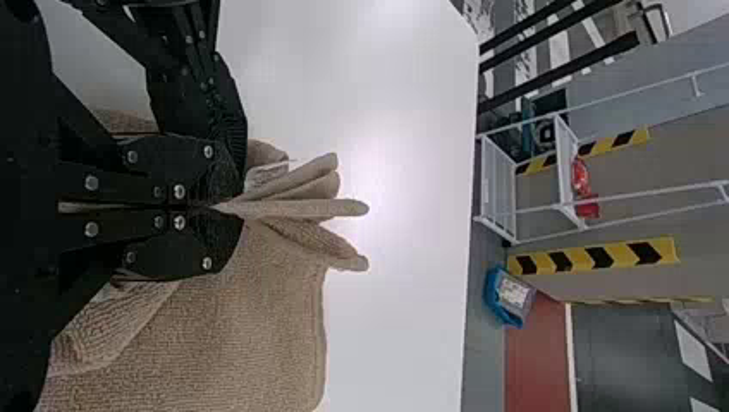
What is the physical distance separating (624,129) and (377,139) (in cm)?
212.0

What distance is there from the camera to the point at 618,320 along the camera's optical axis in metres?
3.495

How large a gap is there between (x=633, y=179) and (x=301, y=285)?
2102mm

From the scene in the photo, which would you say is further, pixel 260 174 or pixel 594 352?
pixel 594 352

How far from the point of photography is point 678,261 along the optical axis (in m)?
1.653

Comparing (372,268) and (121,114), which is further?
(372,268)

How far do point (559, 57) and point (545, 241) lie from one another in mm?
2888

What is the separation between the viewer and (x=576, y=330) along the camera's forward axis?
2.748 m

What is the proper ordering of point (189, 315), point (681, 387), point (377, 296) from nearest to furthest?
point (189, 315)
point (377, 296)
point (681, 387)

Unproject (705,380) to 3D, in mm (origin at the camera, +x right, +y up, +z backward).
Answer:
(5189, -2724, -5746)

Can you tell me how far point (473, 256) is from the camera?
196.8 centimetres

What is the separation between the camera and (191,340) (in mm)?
227

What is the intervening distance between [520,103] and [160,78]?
9.507 feet

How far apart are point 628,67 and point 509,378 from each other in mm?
1901

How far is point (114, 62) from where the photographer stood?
0.841ft

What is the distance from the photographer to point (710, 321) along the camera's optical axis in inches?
231.89

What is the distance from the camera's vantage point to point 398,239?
1.348 ft

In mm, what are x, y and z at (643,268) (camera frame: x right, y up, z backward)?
(1342, -315, -1813)

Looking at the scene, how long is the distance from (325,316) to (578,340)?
119.09 inches

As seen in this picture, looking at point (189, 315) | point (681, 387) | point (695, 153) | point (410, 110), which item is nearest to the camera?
point (189, 315)

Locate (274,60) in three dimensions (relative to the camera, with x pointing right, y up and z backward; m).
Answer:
(-0.090, 0.135, -0.350)

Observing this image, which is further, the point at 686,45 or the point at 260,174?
the point at 686,45

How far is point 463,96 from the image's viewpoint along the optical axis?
0.579 m
